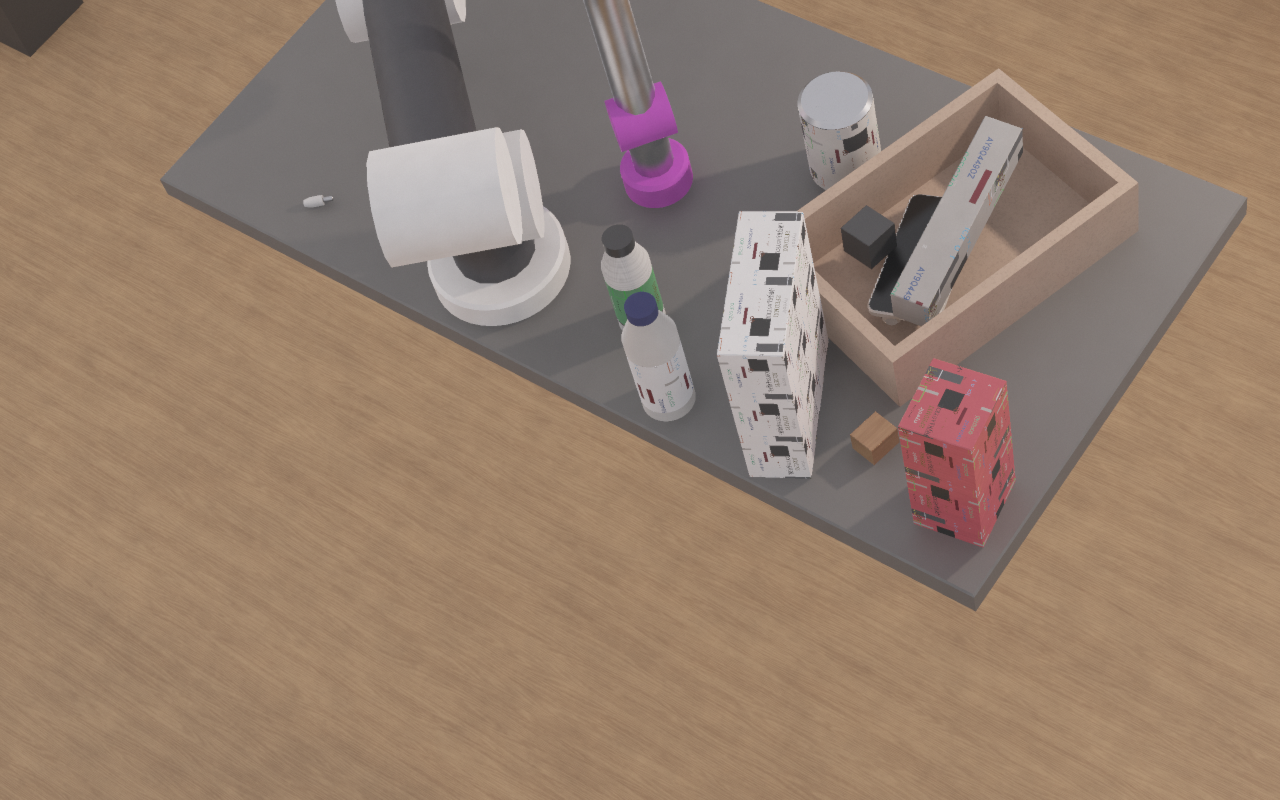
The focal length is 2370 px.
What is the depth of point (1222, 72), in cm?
355.2
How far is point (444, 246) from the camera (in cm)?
211.3
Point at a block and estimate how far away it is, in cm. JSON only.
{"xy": [874, 438], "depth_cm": 219.4}
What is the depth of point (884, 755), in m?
3.044
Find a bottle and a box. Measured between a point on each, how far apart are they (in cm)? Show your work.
Bottle: at (656, 359), depth ≈ 219.0 cm
Box: at (957, 222), depth ≈ 223.1 cm
Offset across the image ≈ 31.2 cm
Depth offset = 223.1 - 219.0 = 4.1 cm
Straight-line distance = √(offset across the image² + depth offset²) = √(31.2² + 4.1²) = 31.5 cm
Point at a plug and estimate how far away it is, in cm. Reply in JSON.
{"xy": [317, 201], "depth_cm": 249.6}
